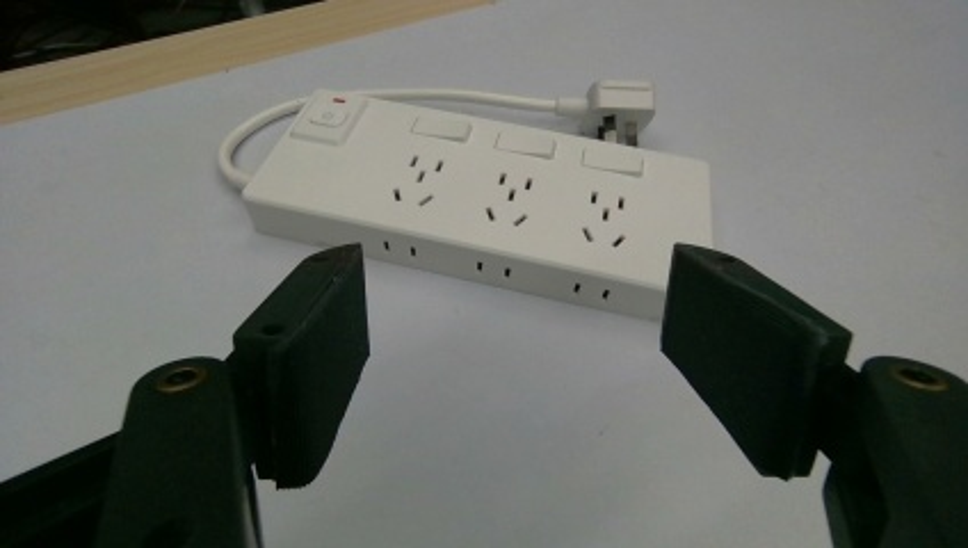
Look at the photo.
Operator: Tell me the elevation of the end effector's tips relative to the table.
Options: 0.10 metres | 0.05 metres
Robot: 0.10 metres
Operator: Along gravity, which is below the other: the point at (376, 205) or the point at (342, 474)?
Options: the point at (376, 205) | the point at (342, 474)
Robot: the point at (342, 474)
